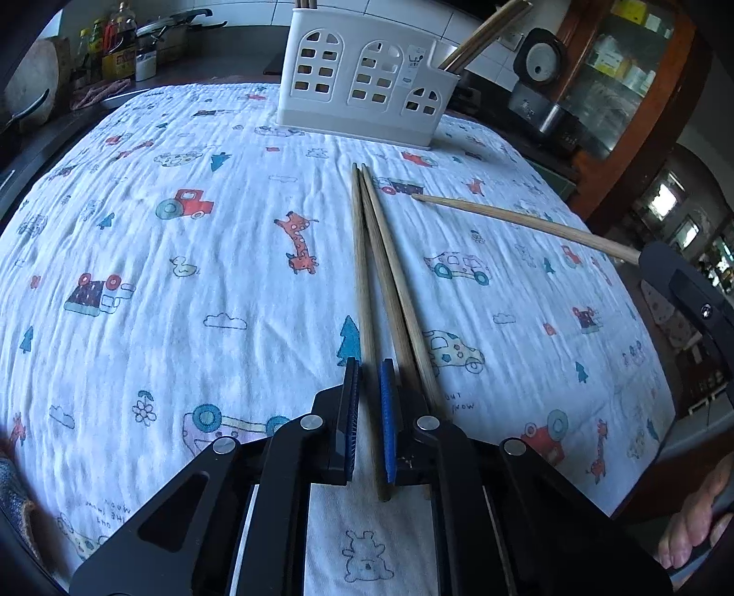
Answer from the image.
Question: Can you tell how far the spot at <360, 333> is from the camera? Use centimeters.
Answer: 14.0

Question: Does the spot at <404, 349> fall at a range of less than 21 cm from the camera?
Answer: yes

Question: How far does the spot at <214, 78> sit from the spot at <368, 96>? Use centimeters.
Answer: 41.0

